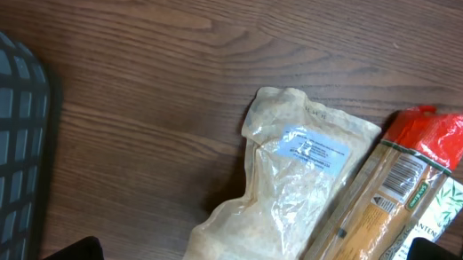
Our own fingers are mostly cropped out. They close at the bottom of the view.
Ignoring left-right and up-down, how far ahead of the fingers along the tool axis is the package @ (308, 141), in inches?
7.4 in

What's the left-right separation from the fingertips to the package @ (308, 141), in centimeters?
right: 5.8 cm

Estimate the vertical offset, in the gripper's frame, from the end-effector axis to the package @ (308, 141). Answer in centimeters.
down: 4.2 cm

